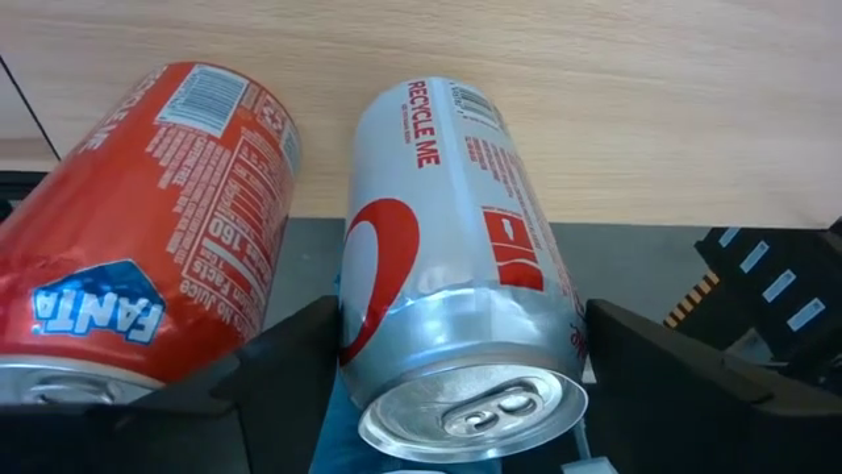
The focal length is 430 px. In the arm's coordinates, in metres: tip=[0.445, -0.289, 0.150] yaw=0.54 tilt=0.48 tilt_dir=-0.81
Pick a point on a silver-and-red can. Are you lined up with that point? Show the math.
Silver-and-red can: at (463, 356)
Spot straight below the gripper: (464, 315)
Offset right in the picture ≈ -0.004 m
Offset up in the picture ≈ 0.014 m, after correcting for the viewing angle (in raw pixels, the point is below the landing spot)
Picture right, in the arm's axes = (cos(yaw), sin(yaw)) = (cos(0.54), sin(0.54)) = (0.858, 0.514)
Picture up, in the arm's axes = (-sin(yaw), cos(yaw)) = (-0.514, 0.858)
Move = offset right * picture right + offset up * picture up = -0.004 * (0.858, 0.514) + 0.014 * (-0.514, 0.858) = (-0.011, 0.010) m
Target = tip + move = (0.445, -0.289) + (-0.011, 0.010) = (0.434, -0.279) m
Length of the move = sqrt((-0.011)^2 + 0.010^2) = 0.015 m
Lined up (within 0.02 m)? 0.015 < 0.02, so yes
